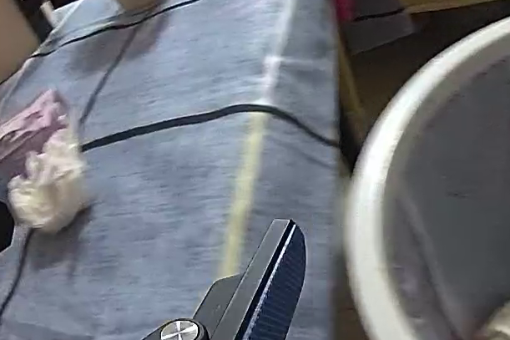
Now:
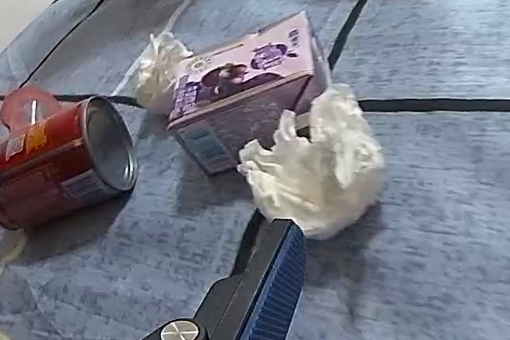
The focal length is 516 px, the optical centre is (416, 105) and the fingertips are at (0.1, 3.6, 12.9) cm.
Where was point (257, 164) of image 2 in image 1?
[19, 190]
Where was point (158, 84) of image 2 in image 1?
out of view
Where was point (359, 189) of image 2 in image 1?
[67, 193]
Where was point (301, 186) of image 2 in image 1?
[41, 198]
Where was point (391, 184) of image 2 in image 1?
[101, 190]
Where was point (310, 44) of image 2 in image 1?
[53, 107]
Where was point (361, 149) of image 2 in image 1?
[63, 167]
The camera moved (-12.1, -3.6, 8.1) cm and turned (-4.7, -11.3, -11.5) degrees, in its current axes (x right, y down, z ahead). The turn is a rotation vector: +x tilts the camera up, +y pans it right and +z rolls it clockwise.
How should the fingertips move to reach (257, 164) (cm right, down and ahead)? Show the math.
Same point in image 1: (19, 190)
Lens distortion: too large to triangulate
Depth by eye: about 18.8 cm
Right of the camera: about -6.0 cm
Down from the camera: about 2.2 cm
From the fingertips = (right, down, depth) - fingertips = (-6.0, 2.2, 18.8) - (0.1, 3.6, 12.9) = (-6.1, -1.4, 5.9) cm
Between the fingers? no
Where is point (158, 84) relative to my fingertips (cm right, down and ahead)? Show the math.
Same point in image 1: out of view, so can't triangulate
Depth by eye: about 25.0 cm
Right of the camera: about -13.8 cm
Down from the camera: about -1.1 cm
From the fingertips = (right, down, depth) - fingertips = (-13.8, -1.1, 25.0) - (0.1, 3.6, 12.9) = (-13.9, -4.7, 12.1) cm
Between the fingers? no
